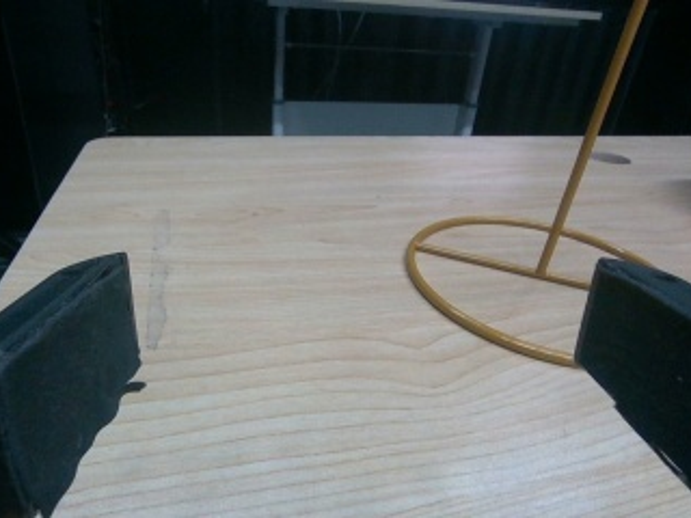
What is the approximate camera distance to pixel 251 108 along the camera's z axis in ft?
5.262

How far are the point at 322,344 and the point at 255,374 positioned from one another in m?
0.036

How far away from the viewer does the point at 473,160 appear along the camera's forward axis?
495mm

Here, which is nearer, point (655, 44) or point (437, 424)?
point (437, 424)

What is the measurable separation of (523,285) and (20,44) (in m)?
1.274

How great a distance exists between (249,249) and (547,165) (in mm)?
353

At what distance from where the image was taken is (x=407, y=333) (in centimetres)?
23.1

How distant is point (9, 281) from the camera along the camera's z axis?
0.236m

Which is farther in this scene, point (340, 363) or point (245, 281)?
point (245, 281)

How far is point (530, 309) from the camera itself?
0.258 meters

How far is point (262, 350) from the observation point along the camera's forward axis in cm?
20.9

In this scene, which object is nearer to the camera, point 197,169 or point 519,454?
point 519,454

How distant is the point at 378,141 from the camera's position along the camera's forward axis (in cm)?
53.3

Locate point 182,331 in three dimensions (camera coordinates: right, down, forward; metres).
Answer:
(-0.077, 0.034, 0.216)

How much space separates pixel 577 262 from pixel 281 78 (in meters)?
1.485

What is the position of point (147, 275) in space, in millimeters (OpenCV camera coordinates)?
(-110, 9, 254)

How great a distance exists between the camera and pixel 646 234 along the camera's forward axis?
36.4 centimetres
